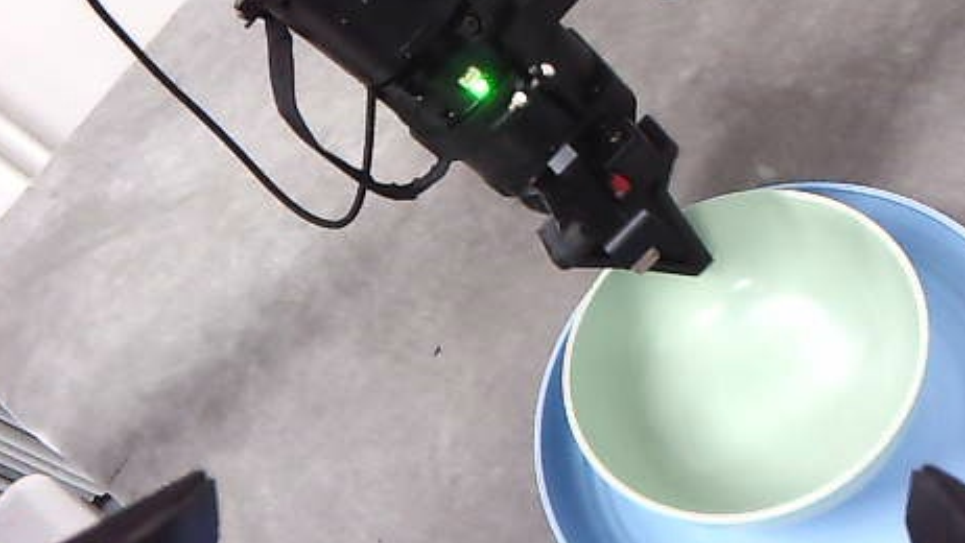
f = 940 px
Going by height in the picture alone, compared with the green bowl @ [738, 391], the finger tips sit lower.
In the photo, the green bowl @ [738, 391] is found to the right of the gripper.
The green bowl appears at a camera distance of 388 millimeters.
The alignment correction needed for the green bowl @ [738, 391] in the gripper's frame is 72 millimeters right and 114 millimeters down.
